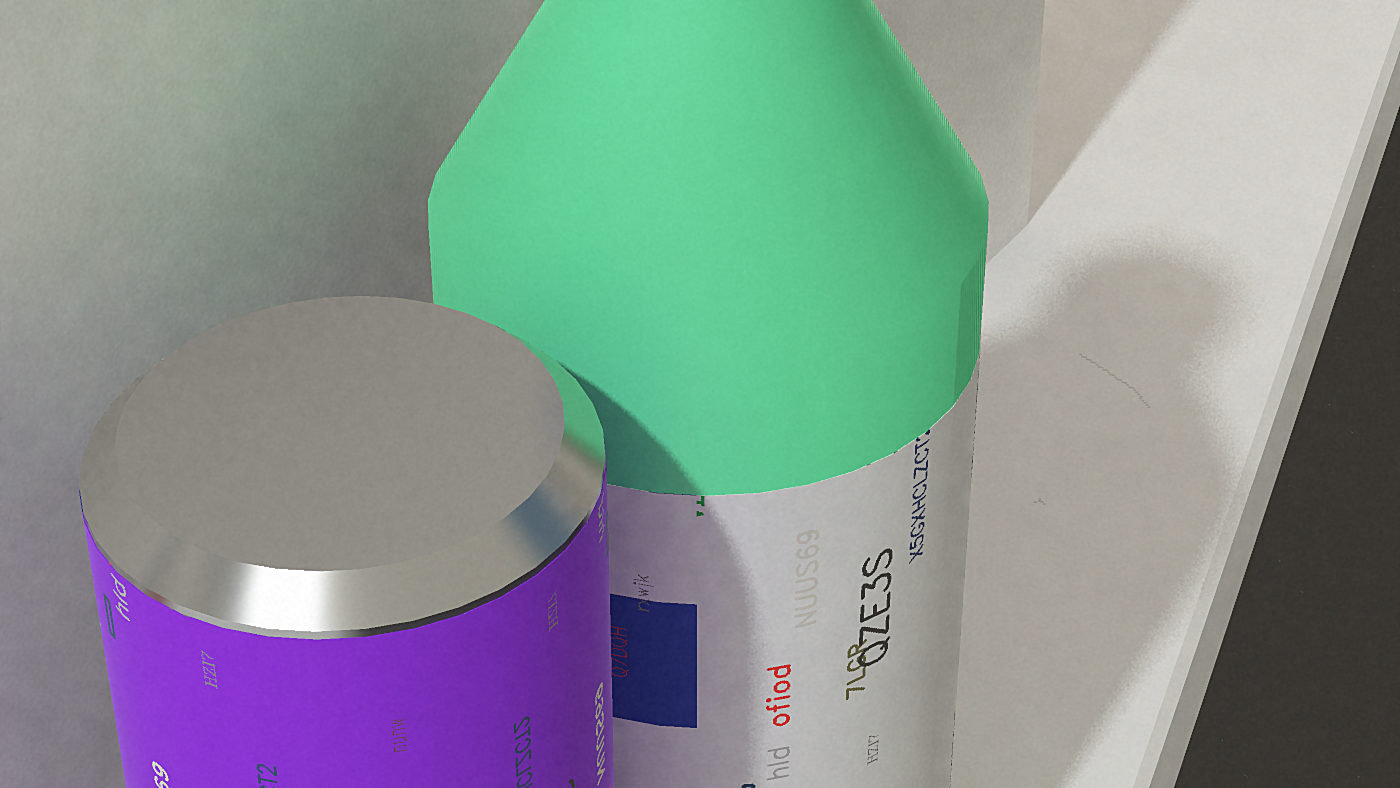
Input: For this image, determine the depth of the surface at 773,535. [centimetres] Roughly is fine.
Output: 35 centimeters
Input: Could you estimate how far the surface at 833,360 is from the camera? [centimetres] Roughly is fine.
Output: 33 centimeters
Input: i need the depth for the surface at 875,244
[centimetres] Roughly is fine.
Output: 33 centimeters
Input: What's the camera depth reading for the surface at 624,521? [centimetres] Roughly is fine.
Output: 35 centimeters
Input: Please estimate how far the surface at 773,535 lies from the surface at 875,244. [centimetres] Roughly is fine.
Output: 4 centimeters
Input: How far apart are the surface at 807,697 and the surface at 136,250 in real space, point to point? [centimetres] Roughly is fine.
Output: 9 centimeters
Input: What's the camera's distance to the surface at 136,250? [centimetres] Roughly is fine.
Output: 35 centimeters
